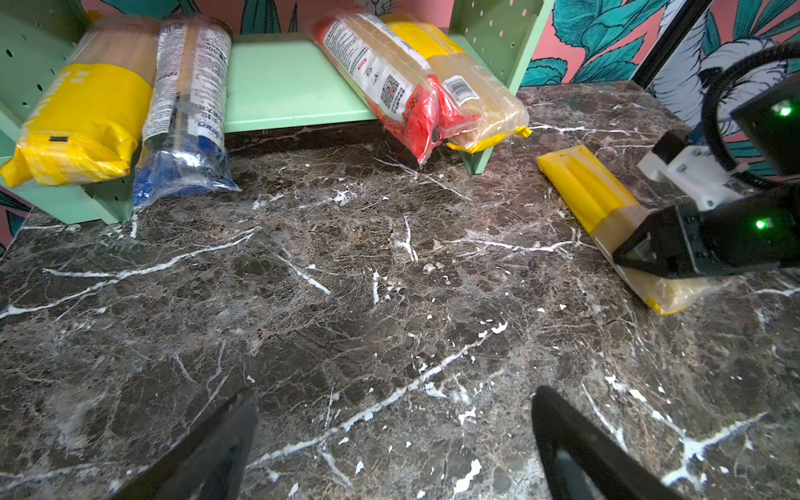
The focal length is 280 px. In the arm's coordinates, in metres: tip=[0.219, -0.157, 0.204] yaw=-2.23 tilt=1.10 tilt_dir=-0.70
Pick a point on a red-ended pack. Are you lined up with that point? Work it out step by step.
Red-ended pack: at (384, 70)
Where the gripper would land if it went straight down: (371, 442)
Error right in the picture ≈ -0.003 m
Error up in the picture ≈ 0.271 m
Picture right, in the arm's axes = (cos(yaw), sin(yaw)) = (cos(-2.23), sin(-2.23)) = (-0.612, -0.790)
Picture up, in the arm's axes = (-sin(yaw), cos(yaw)) = (0.790, -0.612)
Move = error right · picture right + error up · picture up = -0.003 · (-0.612, -0.790) + 0.271 · (0.790, -0.612) = (0.216, -0.163) m
Goal = tip + move = (0.219, -0.157) + (0.216, -0.163) = (0.435, -0.320) m
Length of the move = √(0.216² + (-0.163)²) = 0.271 m
Lined up (within 0.02 m)? 0.271 ≥ 0.02, so no
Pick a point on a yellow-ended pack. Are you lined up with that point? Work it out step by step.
Yellow-ended pack: at (81, 129)
Where the gripper would land if it went straight down: (371, 442)
Error right in the picture ≈ -0.233 m
Error up in the picture ≈ 0.179 m
Picture right, in the arm's axes = (cos(yaw), sin(yaw)) = (cos(-2.23), sin(-2.23)) = (-0.612, -0.790)
Picture up, in the arm's axes = (-sin(yaw), cos(yaw)) = (0.790, -0.612)
Move = error right · picture right + error up · picture up = -0.233 · (-0.612, -0.790) + 0.179 · (0.790, -0.612) = (0.284, 0.075) m
Goal = tip + move = (0.219, -0.157) + (0.284, 0.075) = (0.503, -0.082) m
Length of the move = √(0.284² + 0.075²) = 0.294 m
Lined up (within 0.02 m)? 0.294 ≥ 0.02, so no
